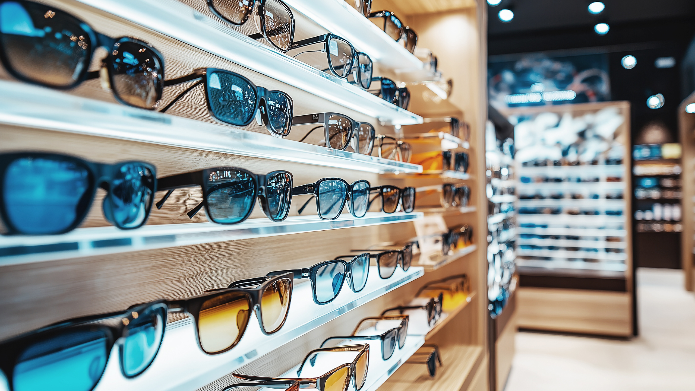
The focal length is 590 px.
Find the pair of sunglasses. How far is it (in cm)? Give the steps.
Position in the image: (332, 277)
Opposite edges: (229, 287), (368, 272)
Span in pixels = sqrt((368 - 229)**2 + (287 - 272)**2) = 140 px
Physical span ~ 14.7 cm
Distance from the camera = focal length * physical span / span in pixels = 590 * 14.7 / 140 = 62.0 cm
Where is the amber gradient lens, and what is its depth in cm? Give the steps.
Position in the image: (222, 321)
Opposite edges: (205, 350), (239, 293)
Span in pixels = sqrt((239 - 205)**2 + (350 - 293)**2) = 66 px
Physical span ~ 5.1 cm
Distance from the camera = focal length * physical span / span in pixels = 590 * 5.1 / 66 = 45.6 cm
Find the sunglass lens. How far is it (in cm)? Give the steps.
Position in the image: (136, 74)
Opposite edges: (123, 38), (149, 108)
Span in pixels = sqrt((149 - 123)**2 + (108 - 38)**2) = 75 px
Physical span ~ 4.8 cm
Distance from the camera = focal length * physical span / span in pixels = 590 * 4.8 / 75 = 37.8 cm
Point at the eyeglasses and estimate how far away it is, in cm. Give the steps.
Position in the image: (233, 193)
Opposite edges: (157, 187), (290, 197)
Span in pixels = sqrt((290 - 157)**2 + (197 - 187)**2) = 133 px
Physical span ~ 10.4 cm
Distance from the camera = focal length * physical span / span in pixels = 590 * 10.4 / 133 = 46.1 cm
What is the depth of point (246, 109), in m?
0.484
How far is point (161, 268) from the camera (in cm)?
52.7
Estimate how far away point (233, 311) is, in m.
0.456
